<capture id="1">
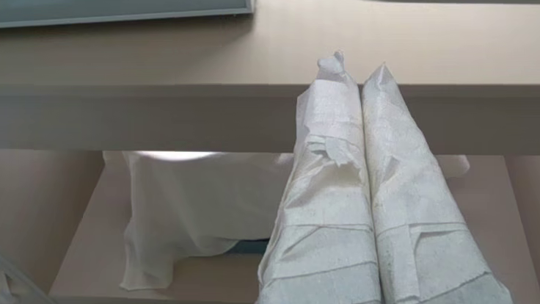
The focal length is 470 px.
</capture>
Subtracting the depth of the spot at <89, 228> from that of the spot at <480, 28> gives -510 millimetres.
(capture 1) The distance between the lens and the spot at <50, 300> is 867 millimetres.
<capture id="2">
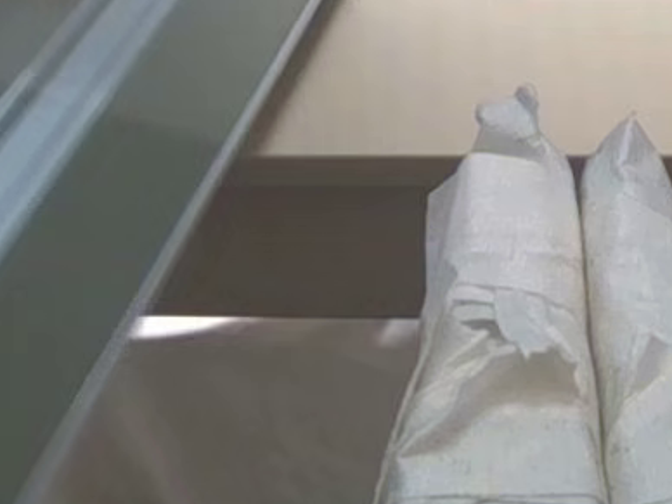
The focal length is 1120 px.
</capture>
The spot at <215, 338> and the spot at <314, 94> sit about 285 millimetres from each other.
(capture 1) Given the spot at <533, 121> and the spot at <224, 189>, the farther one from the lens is the spot at <224, 189>.
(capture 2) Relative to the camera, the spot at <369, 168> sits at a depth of 400 millimetres.
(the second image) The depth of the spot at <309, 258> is 442 millimetres.
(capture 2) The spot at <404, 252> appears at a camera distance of 432 millimetres.
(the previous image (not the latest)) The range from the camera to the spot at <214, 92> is 407 millimetres.
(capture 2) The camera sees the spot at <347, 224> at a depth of 424 millimetres.
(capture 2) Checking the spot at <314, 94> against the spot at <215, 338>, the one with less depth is the spot at <314, 94>.
